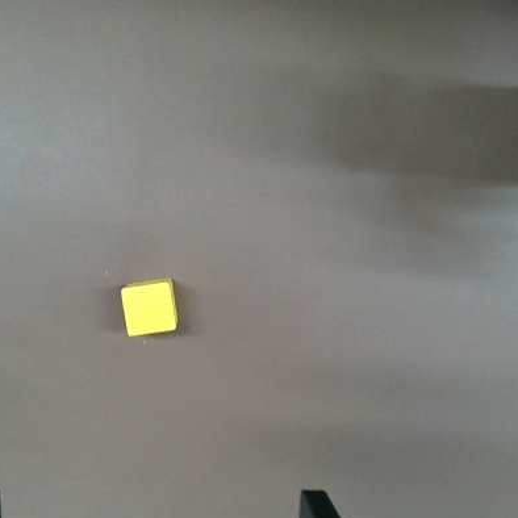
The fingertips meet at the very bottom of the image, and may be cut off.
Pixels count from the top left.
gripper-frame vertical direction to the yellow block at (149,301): up
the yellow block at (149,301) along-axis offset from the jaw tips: 35.1 centimetres
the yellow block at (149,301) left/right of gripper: left
